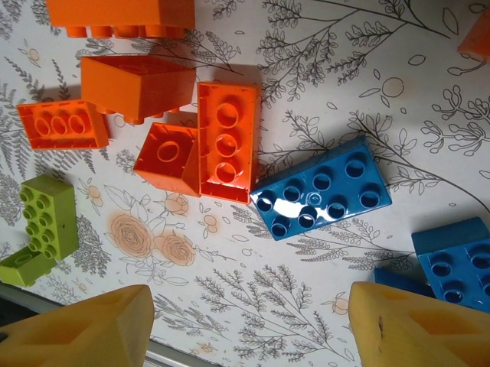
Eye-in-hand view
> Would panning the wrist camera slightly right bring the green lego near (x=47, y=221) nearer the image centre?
no
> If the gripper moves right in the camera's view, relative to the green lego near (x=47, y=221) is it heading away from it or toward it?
away from it
